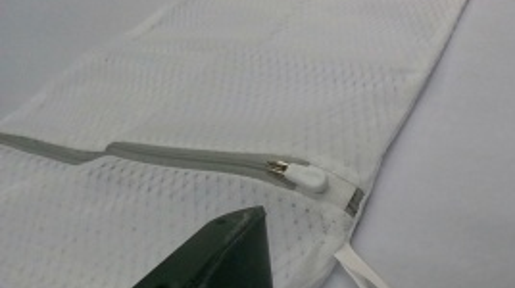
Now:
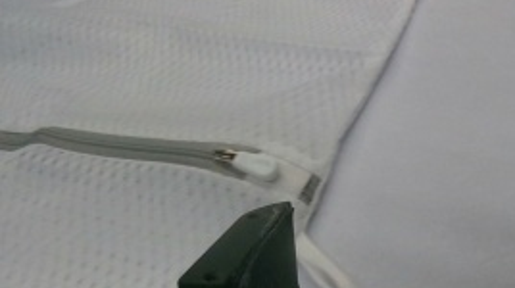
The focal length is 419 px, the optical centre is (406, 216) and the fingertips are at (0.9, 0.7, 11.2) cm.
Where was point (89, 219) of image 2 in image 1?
[150, 223]
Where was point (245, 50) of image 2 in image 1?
[295, 67]
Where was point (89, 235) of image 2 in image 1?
[150, 237]
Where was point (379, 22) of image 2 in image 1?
[422, 39]
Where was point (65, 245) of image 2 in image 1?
[129, 246]
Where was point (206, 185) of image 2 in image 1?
[259, 194]
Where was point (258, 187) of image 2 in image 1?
[308, 198]
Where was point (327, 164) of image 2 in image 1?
[370, 178]
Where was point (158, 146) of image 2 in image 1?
[216, 158]
